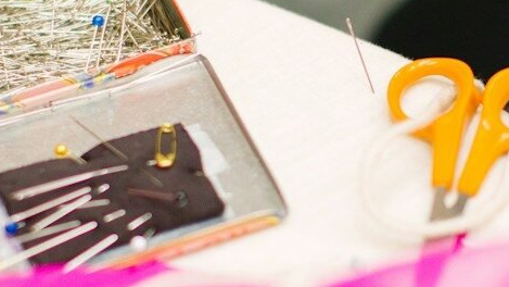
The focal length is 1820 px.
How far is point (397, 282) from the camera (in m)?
0.591
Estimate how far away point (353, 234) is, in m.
0.609
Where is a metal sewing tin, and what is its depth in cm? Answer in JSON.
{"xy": [45, 124], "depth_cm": 64.0}
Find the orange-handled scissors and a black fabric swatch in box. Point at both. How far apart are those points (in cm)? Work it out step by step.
Orange-handled scissors: pixel (486, 129), depth ≈ 62.7 cm
Black fabric swatch in box: pixel (123, 191), depth ≈ 61.0 cm
Offset in the image plane ≈ 12.5 cm
Depth offset = 62.7 − 61.0 = 1.7 cm
Distance = √(offset in the image plane² + depth offset²) = √(12.5² + 1.7²) = 12.6 cm
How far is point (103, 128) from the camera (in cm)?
63.8
